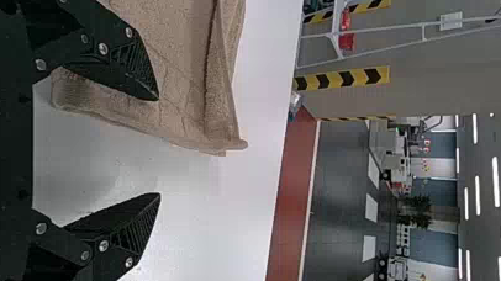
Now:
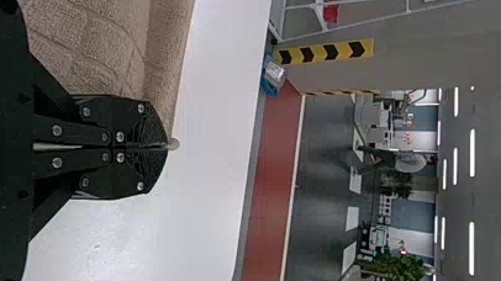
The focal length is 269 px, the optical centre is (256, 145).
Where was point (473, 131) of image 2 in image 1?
[495, 159]
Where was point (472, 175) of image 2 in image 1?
[497, 206]
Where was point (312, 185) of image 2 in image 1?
[327, 212]
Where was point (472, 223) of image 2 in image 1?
[500, 258]
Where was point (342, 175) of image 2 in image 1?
[357, 202]
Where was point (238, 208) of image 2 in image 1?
[267, 234]
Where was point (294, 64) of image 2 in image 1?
[309, 90]
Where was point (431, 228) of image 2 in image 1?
[454, 262]
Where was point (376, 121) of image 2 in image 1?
[392, 147]
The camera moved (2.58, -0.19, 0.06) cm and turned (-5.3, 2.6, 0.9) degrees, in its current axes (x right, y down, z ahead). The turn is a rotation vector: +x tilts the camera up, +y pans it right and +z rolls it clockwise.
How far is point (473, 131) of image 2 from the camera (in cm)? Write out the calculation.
Match in image 1: (495, 159)
Lens distortion: small
Corrected for the turn = (495, 159) rotated by (5.3, -2.6, -0.9) degrees = (474, 131)
Shift in x = 474 - 473 = 1 px, too small to triangulate
Depth ≈ 688.0 cm
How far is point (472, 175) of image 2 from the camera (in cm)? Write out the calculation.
Match in image 1: (497, 206)
Lens distortion: small
Corrected for the turn = (497, 206) rotated by (5.3, -2.6, -0.9) degrees = (473, 175)
Shift in x = 473 - 472 = 1 px, too small to triangulate
Depth ≈ 673.4 cm
